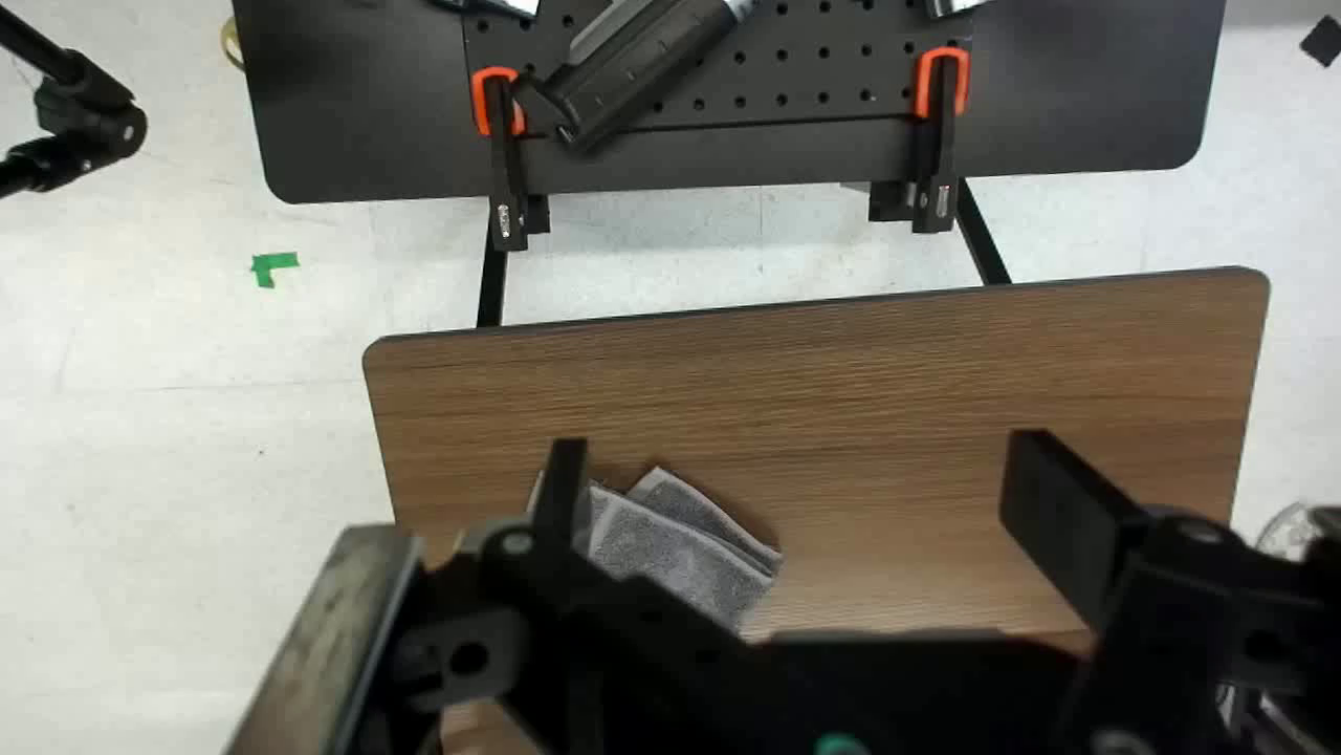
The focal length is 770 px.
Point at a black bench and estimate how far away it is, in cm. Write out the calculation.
Location: (388, 135)
Opposite edges: (256, 125), (1204, 125)
Size in the image = 1204 − 256 = 948 px
Actual size ≈ 61.1 cm
Distance = focal length × actual size ÷ size in the image = 770 × 61.1 ÷ 948 = 49.6 cm
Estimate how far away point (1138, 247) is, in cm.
117.0
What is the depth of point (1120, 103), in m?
0.493
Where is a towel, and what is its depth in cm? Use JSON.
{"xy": [671, 549], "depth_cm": 58.5}
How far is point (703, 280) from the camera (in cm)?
122.6
